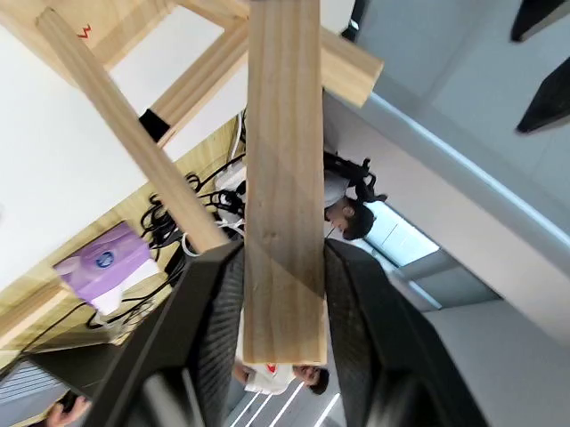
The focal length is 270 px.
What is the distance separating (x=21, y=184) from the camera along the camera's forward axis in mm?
288

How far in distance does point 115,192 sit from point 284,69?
38.2 cm

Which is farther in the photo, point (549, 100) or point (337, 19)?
point (337, 19)

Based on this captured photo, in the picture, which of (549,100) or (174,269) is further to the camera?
(174,269)

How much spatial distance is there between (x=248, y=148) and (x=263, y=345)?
7.6 cm

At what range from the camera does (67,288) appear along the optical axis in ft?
1.45

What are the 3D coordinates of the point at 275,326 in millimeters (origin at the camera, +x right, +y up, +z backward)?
(-3, -35, -98)

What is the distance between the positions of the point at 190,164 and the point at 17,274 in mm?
301

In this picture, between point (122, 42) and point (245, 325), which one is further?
point (122, 42)

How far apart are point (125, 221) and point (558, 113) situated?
542 millimetres

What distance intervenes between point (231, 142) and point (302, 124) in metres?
0.51

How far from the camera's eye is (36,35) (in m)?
0.19

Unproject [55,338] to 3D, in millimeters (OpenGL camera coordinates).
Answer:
(-471, -225, -553)

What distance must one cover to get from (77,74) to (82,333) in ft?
2.13

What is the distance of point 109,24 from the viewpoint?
231mm

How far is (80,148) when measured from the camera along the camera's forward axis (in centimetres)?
31.5

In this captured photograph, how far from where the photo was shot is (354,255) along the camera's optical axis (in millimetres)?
84

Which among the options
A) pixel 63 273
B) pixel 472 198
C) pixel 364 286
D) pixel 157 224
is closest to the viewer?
pixel 364 286

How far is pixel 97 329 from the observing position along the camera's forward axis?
2.207 ft

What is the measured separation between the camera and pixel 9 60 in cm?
21.1

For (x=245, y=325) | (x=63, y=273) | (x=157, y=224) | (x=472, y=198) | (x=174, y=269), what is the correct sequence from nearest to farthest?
(x=245, y=325)
(x=63, y=273)
(x=157, y=224)
(x=174, y=269)
(x=472, y=198)

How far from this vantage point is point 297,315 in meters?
0.10

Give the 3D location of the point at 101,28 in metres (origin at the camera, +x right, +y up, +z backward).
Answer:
(-0.156, 0.172, -0.228)
